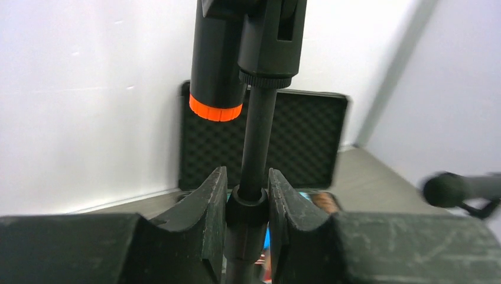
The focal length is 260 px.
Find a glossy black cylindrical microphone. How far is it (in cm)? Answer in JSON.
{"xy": [449, 189], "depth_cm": 31.7}
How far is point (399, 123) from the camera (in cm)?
76.2
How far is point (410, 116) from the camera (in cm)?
72.9
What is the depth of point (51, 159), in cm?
41.5
